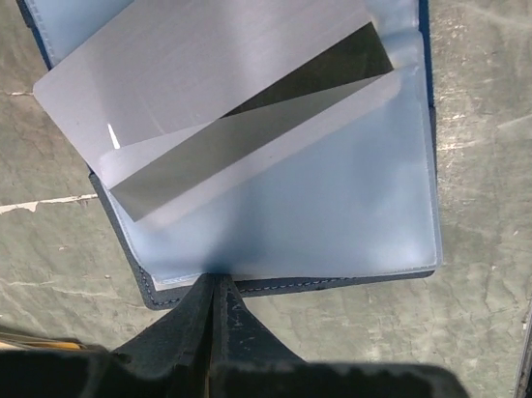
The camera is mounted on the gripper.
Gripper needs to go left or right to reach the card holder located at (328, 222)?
Right.
